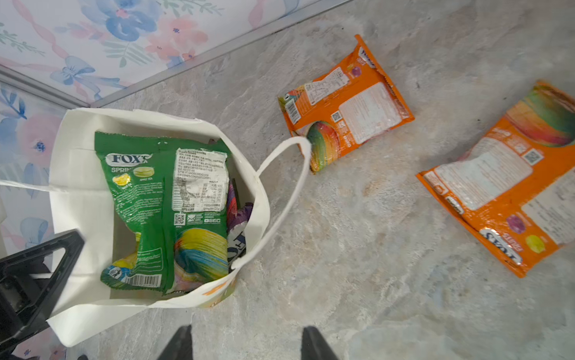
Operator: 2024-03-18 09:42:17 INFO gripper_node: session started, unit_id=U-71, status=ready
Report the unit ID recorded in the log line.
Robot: The unit ID in the log line is U-71.
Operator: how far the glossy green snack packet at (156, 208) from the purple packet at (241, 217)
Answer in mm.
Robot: They're about 85 millimeters apart.
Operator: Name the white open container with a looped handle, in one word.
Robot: Bag
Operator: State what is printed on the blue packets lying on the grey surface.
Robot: Those packets are orange, not blue.
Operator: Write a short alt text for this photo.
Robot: An open white bag holds a green Fox's packet while two orange packets lie on a grey marbled surface.
